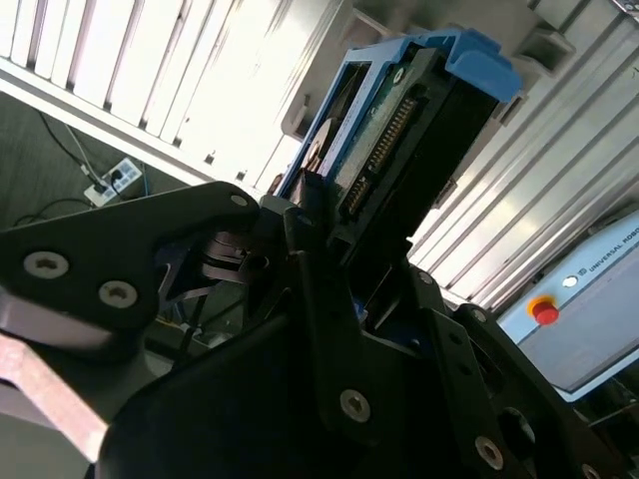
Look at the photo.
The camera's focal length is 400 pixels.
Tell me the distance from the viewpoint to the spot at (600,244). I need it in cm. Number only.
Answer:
46.9
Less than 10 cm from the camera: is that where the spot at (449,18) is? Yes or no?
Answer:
no
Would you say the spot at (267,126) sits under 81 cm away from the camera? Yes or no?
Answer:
yes
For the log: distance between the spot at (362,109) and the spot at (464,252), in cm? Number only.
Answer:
42.1
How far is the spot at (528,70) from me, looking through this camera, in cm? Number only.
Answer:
38.6
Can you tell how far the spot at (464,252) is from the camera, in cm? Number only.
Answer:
52.3
